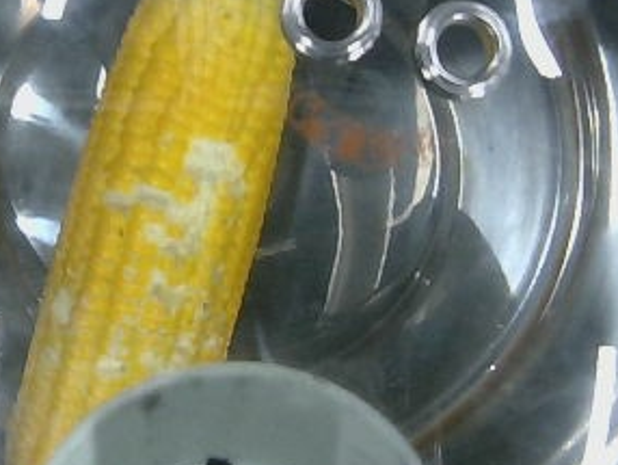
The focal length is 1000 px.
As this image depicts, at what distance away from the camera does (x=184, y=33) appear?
215 millimetres

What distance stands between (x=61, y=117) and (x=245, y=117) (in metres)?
0.045

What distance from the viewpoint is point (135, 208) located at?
22.6 centimetres

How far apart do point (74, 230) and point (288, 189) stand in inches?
2.05

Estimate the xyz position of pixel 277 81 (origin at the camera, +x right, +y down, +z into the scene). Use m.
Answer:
(-0.007, -0.034, 0.224)

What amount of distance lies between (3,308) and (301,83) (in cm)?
9.4

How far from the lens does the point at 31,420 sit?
9.90 inches

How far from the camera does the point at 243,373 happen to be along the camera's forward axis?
15.6 cm

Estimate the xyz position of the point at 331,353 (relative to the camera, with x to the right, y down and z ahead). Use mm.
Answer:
(6, 33, 279)

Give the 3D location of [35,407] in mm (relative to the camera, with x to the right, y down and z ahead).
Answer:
(-66, 43, 238)

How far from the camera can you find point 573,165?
0.787 feet

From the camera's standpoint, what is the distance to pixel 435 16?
238 mm

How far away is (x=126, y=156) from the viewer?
0.222m

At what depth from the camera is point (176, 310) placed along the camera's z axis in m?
0.235

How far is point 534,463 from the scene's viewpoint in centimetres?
24.8

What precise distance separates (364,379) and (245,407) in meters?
0.145

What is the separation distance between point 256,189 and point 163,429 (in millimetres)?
92
